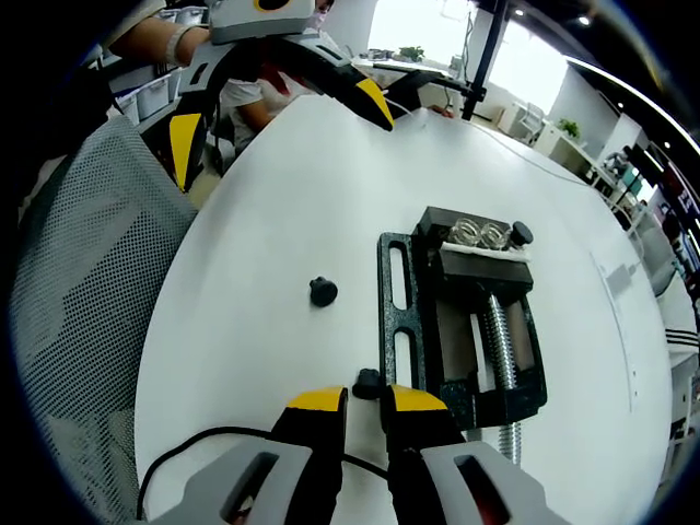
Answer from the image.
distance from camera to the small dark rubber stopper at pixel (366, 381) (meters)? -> The depth is 0.122 meters.
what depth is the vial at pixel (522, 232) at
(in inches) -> Close to 5.1 inches.
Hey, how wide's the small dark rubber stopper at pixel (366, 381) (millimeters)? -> 15 millimeters wide.
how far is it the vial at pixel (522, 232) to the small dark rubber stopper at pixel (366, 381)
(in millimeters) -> I get 140 millimeters.
